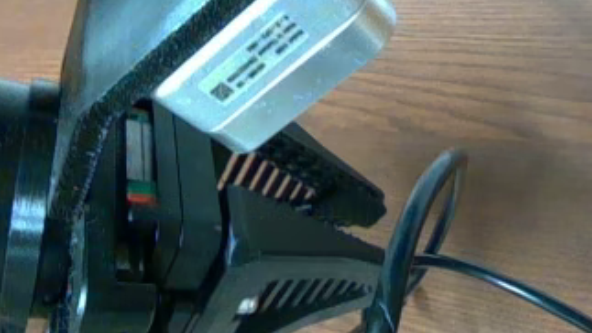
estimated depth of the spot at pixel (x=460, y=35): 44 cm.
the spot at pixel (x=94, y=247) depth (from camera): 12 cm.
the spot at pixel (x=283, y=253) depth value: 14 cm.
